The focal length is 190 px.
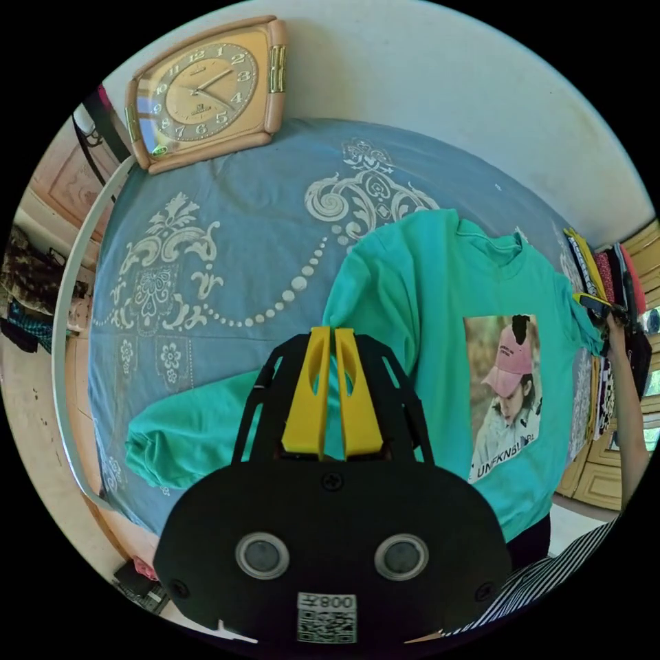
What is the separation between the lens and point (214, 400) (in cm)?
21.7

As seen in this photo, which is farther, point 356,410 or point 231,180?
point 231,180

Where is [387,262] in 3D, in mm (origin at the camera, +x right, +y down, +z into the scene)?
(81, -110, 266)

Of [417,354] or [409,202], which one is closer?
[417,354]

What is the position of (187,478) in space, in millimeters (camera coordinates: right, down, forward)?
(-223, 218, 195)

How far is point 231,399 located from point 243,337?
0.083 m

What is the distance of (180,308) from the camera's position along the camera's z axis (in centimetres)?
24.7

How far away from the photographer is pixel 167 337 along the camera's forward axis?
0.240 m

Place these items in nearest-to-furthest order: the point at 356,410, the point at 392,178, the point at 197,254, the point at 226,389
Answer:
the point at 356,410
the point at 226,389
the point at 197,254
the point at 392,178

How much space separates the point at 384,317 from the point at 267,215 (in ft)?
0.816

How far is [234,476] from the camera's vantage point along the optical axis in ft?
0.151

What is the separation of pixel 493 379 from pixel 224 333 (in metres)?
0.436

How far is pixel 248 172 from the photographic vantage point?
28.1cm

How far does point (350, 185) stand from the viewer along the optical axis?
0.953 feet

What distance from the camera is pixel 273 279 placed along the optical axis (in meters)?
0.261

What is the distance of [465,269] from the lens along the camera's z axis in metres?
0.278

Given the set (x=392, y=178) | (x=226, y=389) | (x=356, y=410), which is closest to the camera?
(x=356, y=410)

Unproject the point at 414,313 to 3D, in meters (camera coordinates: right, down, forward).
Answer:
(0.115, -0.032, 0.254)

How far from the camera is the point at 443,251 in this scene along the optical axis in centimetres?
27.7

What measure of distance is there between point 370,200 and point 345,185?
55mm

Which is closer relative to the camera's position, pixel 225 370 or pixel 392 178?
pixel 225 370

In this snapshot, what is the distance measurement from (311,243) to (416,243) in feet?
0.553

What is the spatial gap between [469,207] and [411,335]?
1.158 feet
